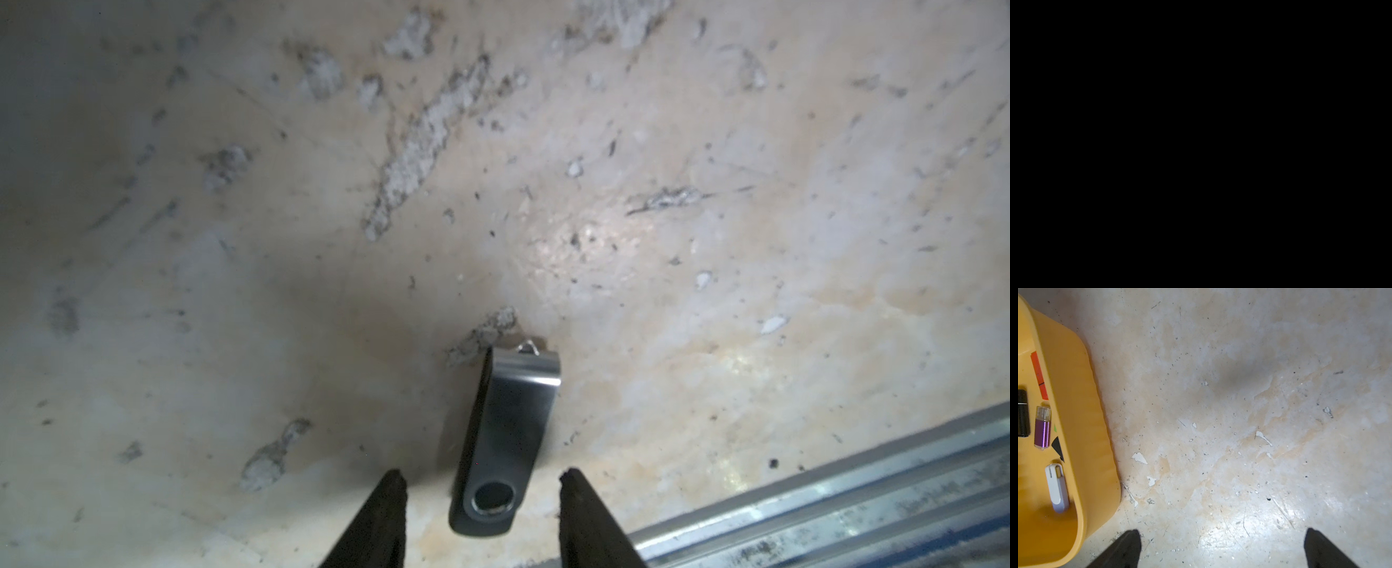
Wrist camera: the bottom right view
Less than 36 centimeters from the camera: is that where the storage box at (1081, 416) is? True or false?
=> true
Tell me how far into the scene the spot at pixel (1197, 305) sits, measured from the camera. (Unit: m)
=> About 0.198 meters from the camera.
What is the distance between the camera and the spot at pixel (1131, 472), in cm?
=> Depth: 22.9 centimeters.
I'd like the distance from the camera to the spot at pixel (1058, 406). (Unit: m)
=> I'd estimate 0.170 meters.
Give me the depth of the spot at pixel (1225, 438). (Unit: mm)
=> The spot at pixel (1225, 438) sits about 198 millimeters away.
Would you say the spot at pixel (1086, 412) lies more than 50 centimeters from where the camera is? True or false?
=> false
